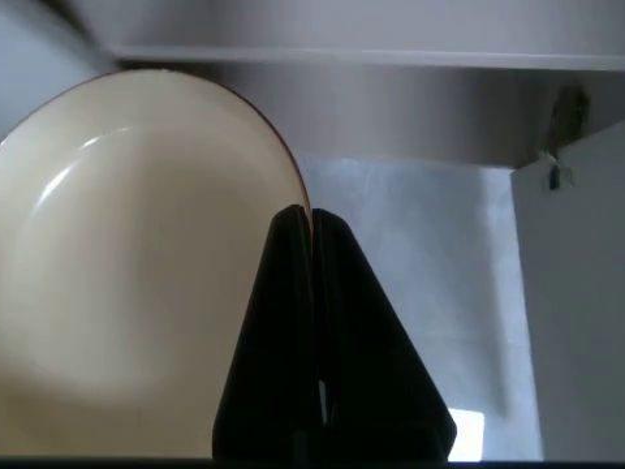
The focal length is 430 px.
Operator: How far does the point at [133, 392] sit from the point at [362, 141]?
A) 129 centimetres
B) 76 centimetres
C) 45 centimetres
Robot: C
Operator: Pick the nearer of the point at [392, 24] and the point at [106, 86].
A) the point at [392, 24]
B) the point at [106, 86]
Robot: B
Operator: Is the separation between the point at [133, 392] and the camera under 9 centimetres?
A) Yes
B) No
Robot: B
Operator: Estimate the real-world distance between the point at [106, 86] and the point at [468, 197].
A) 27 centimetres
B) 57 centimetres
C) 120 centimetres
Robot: B
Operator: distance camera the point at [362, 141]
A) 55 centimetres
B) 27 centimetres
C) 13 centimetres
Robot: A
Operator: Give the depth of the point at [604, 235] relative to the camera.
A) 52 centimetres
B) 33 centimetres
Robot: B
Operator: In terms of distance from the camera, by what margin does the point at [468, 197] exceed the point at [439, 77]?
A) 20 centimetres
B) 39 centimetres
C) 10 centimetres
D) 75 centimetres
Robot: C
